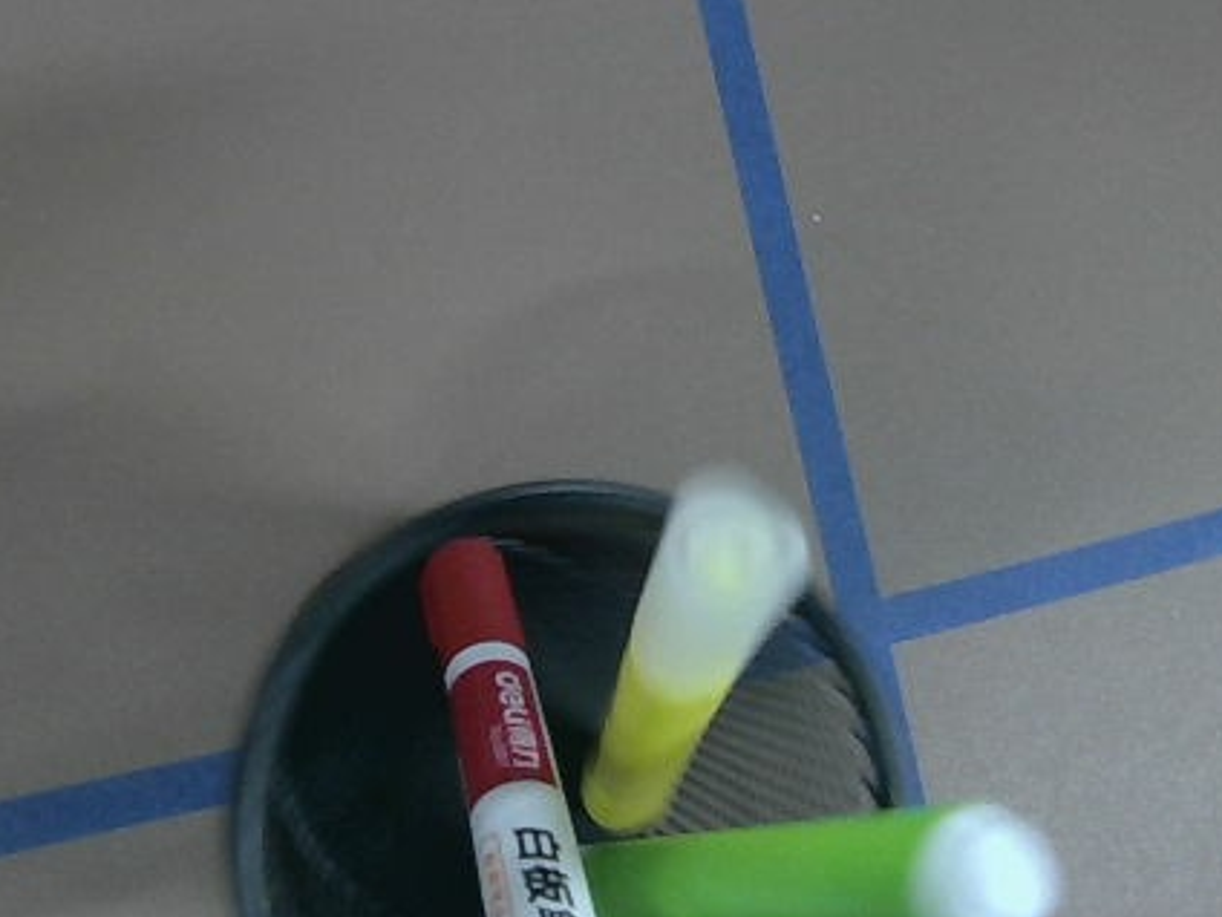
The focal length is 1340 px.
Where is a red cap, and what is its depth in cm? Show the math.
Pixel: (471, 609)
Edges: (425, 610), (512, 588)
Apparent span = √((512 − 425)² + (610 − 588)²) = 90 px
Actual span ≈ 1.5 cm
Distance = focal length × actual span / apparent span = 1340 × 1.5 / 90 = 22.3 cm
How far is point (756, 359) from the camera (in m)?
0.283
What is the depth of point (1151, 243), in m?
0.302
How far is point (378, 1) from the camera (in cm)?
27.5
